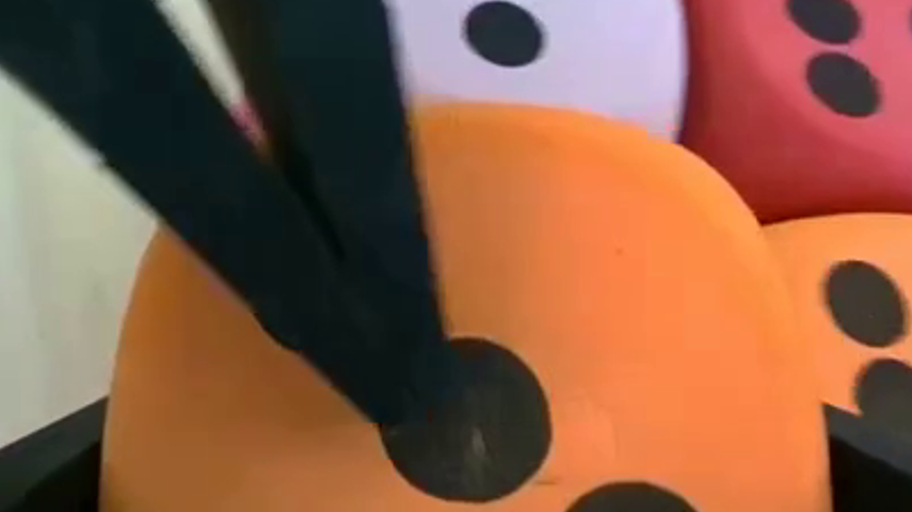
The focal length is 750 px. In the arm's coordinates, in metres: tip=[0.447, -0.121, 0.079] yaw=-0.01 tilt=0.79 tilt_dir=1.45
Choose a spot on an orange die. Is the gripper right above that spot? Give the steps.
Orange die: at (574, 309)
Spot straight below the gripper: (459, 409)
Gap right in the image ≈ 0.006 m
Gap up in the image ≈ 0.001 m
Image right, in the arm's axes = (cos(yaw), sin(yaw)) = (cos(-0.01), sin(-0.01)) = (1.000, -0.010)
Image up, in the arm's axes = (-sin(yaw), cos(yaw)) = (0.010, 1.000)
Move = gap right × image right + gap up × image up = 0.006 × (1.000, -0.010) + 0.001 × (0.010, 1.000) = (0.006, 0.001) m
Goal = tip + move = (0.447, -0.121) + (0.006, 0.001) = (0.453, -0.120) m
Length of the move = √(0.006² + 0.001²) = 0.006 m
Lined up (within 0.02 m)? 0.006 < 0.02, so yes
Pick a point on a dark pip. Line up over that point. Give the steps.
Dark pip: at (494, 444)
Spot straight below the gripper: (459, 409)
Gap right in the image ≈ -0.003 m
Gap up in the image ≈ -0.012 m
Image right, in the arm's axes = (cos(yaw), sin(yaw)) = (cos(-0.01), sin(-0.01)) = (1.000, -0.010)
Image up, in the arm's axes = (-sin(yaw), cos(yaw)) = (0.010, 1.000)
Move = gap right × image right + gap up × image up = -0.003 × (1.000, -0.010) + (-0.012) × (0.010, 1.000) = (-0.003, -0.012) m
Goal = tip + move = (0.447, -0.121) + (-0.003, -0.012) = (0.444, -0.133) m
Length of the move = √((-0.003)² + (-0.012)²) = 0.012 m
Lined up before the move (within 0.02 m)? 0.012 < 0.02, so yes
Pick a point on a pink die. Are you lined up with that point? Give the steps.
Pink die: at (517, 1)
Spot straight below the gripper: (459, 409)
Gap right in the image ≈ 0.015 m
Gap up in the image ≈ 0.083 m
Image right, in the arm's axes = (cos(yaw), sin(yaw)) = (cos(-0.01), sin(-0.01)) = (1.000, -0.010)
Image up, in the arm's axes = (-sin(yaw), cos(yaw)) = (0.010, 1.000)
Move = gap right × image right + gap up × image up = 0.015 × (1.000, -0.010) + 0.083 × (0.010, 1.000) = (0.016, 0.083) m
Goal = tip + move = (0.447, -0.121) + (0.016, 0.083) = (0.463, -0.038) m
Length of the move = √(0.016² + 0.083²) = 0.085 m
Lined up (within 0.02 m)? 0.085 ≥ 0.02, so no
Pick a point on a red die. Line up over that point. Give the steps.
Red die: at (860, 44)
Spot straight below the gripper: (459, 409)
Gap right in the image ≈ 0.094 m
Gap up in the image ≈ 0.086 m
Image right, in the arm's axes = (cos(yaw), sin(yaw)) = (cos(-0.01), sin(-0.01)) = (1.000, -0.010)
Image up, in the arm's axes = (-sin(yaw), cos(yaw)) = (0.010, 1.000)
Move = gap right × image right + gap up × image up = 0.094 × (1.000, -0.010) + 0.086 × (0.010, 1.000) = (0.095, 0.085) m
Goal = tip + move = (0.447, -0.121) + (0.095, 0.085) = (0.542, -0.036) m
Length of the move = √(0.095² + 0.085²) = 0.127 m
Lined up before the move (within 0.02 m)? 0.127 ≥ 0.02, so no
